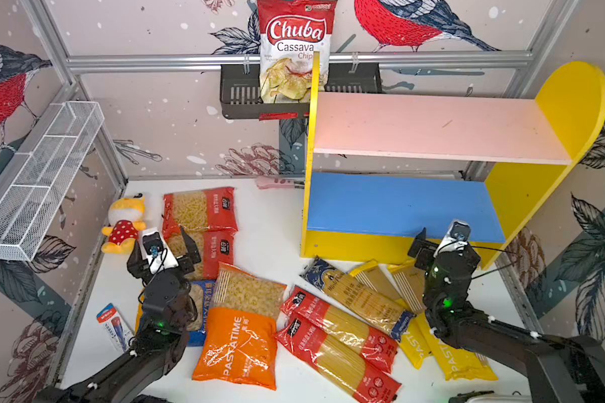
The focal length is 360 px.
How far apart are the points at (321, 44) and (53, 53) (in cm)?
66.1
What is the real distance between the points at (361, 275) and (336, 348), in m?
0.214
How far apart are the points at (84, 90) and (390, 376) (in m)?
1.073
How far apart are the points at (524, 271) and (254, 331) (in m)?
0.764
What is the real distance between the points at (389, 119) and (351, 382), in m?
0.577
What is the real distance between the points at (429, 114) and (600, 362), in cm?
52.6
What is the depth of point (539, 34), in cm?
89.6
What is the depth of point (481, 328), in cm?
59.4
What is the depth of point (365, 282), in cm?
95.4
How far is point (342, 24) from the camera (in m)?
0.905
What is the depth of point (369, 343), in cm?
84.5
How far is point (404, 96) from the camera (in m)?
0.846
